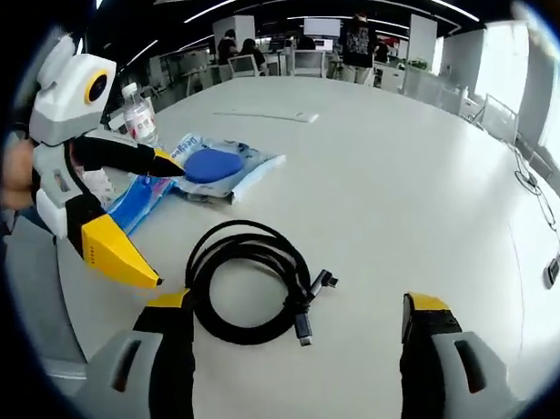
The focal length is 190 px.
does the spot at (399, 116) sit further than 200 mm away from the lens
yes
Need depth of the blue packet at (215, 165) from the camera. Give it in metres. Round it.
around 0.27 m
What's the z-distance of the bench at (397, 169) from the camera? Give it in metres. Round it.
around 0.25 m
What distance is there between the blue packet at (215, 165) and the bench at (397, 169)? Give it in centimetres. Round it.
around 27 cm
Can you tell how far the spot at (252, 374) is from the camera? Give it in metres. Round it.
around 0.11 m
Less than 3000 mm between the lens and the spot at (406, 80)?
yes
